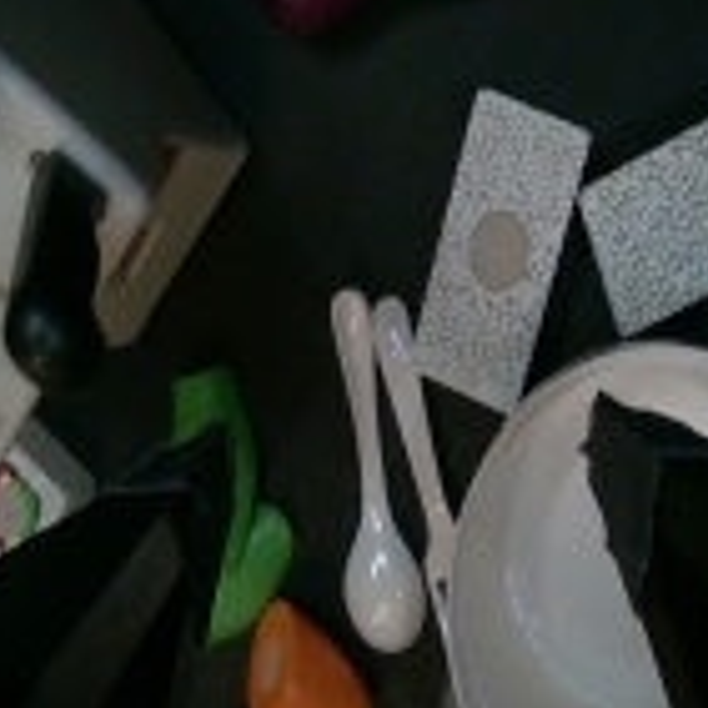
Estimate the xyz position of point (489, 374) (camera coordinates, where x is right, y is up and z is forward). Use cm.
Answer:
(4.3, -0.5, 25.1)

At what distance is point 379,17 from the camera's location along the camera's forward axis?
10.64 inches

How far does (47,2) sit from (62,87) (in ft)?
0.131

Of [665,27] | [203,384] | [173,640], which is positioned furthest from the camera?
[203,384]

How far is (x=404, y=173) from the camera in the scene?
0.273 metres

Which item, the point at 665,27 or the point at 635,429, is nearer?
the point at 635,429

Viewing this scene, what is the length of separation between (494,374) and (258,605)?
0.114 metres

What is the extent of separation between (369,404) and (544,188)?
3.27 inches

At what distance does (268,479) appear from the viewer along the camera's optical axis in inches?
11.71

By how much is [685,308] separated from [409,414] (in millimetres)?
94

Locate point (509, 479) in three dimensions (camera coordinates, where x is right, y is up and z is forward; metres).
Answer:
(0.048, -0.029, 0.240)

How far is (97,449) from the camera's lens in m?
0.316

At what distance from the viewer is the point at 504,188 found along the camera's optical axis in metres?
0.244

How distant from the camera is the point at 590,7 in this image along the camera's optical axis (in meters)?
0.251

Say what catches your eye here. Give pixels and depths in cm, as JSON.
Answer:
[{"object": "smooth white bowl", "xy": [574, 630], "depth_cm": 26.8}]

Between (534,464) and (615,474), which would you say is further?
(534,464)

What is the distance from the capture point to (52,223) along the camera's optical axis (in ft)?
0.507

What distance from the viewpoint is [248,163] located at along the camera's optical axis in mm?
288
